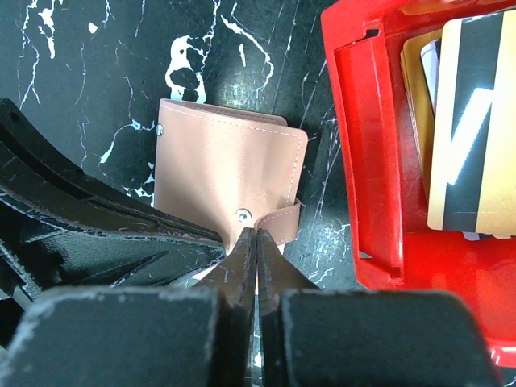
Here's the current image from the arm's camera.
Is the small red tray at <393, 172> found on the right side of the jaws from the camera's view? Yes.
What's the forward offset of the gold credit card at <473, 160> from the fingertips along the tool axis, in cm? The fingertips would come level with the gold credit card at <473, 160> after a forward move of 1.2 cm.
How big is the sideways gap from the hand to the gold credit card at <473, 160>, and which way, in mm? Measured sideways from the fingers, the position of the gold credit card at <473, 160> is 89 mm right.
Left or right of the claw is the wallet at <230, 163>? For alignment with the wallet at <230, 163>, the direction of travel is left.
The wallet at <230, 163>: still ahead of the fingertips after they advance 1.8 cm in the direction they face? Yes.
